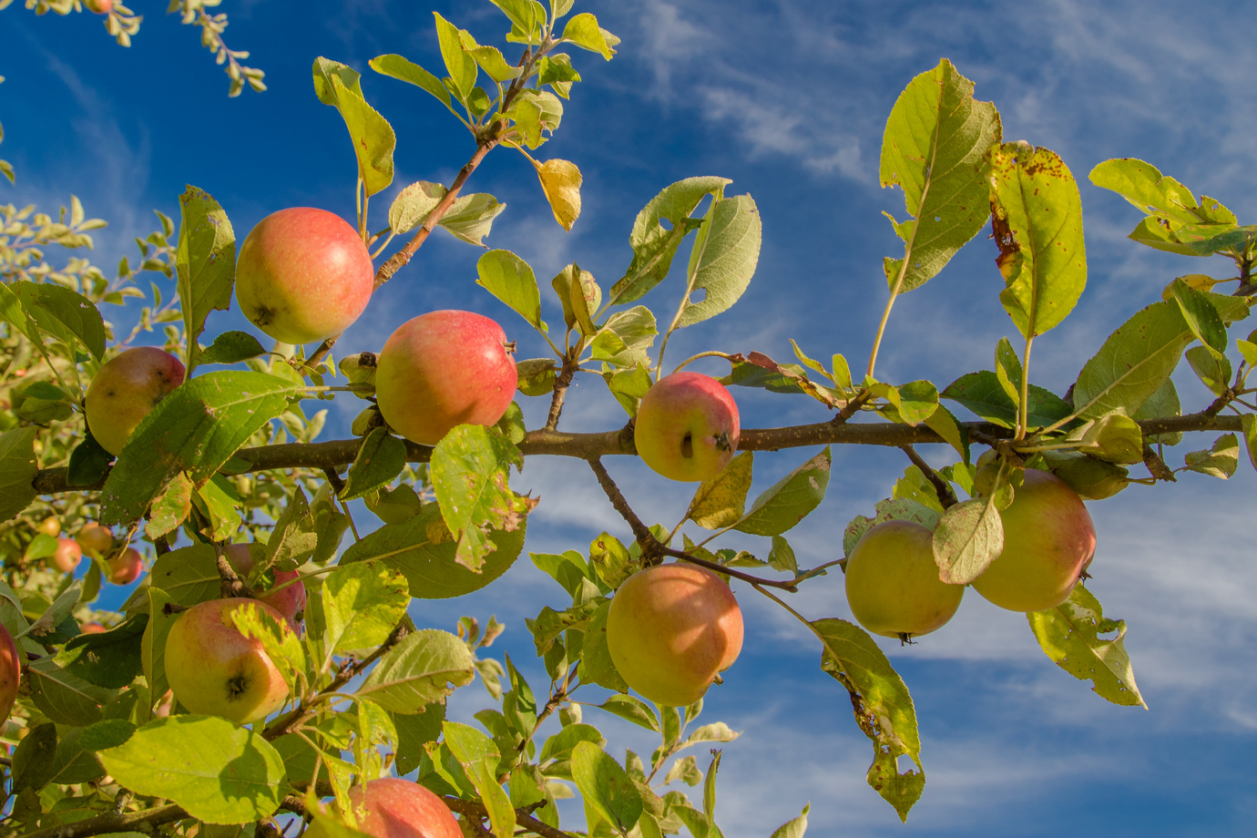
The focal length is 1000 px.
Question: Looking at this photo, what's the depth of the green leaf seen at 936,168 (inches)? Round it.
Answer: The green leaf seen at 936,168 lies at roughly 16 in from the camera.

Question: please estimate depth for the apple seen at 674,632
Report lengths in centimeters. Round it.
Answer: From the lens, the apple seen at 674,632 is about 42 cm away.

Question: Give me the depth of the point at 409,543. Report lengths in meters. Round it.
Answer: The estimated depth of the point at 409,543 from the camera is 0.42 m.

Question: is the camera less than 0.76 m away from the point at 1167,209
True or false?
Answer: True.

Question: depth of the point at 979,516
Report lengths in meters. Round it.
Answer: Relative to the camera, the point at 979,516 sits at a depth of 0.38 m.

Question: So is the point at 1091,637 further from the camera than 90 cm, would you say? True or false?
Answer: False.

